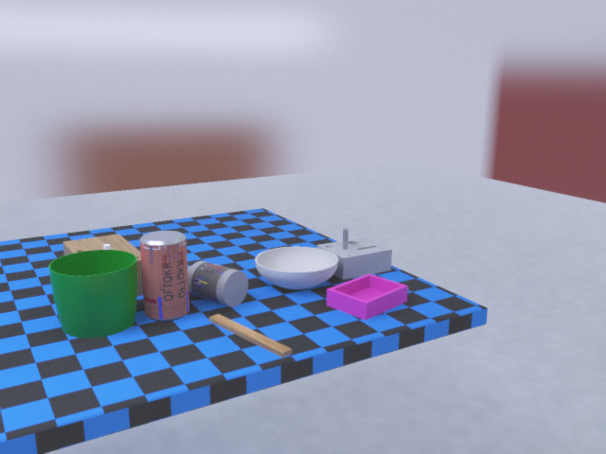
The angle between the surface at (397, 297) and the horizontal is 90 deg.
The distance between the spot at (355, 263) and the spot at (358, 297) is 4.5 inches.
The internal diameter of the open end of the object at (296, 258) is 5.4 inches.
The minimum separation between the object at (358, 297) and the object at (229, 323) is 5.9 inches.
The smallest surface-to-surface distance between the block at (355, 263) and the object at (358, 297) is 2.2 inches.
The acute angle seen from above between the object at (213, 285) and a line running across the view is 36 deg.
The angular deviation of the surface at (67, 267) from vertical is 2 deg.
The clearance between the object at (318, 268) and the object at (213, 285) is 1.6 inches.
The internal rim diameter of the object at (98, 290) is 4.5 inches.
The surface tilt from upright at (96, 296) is 3 deg.
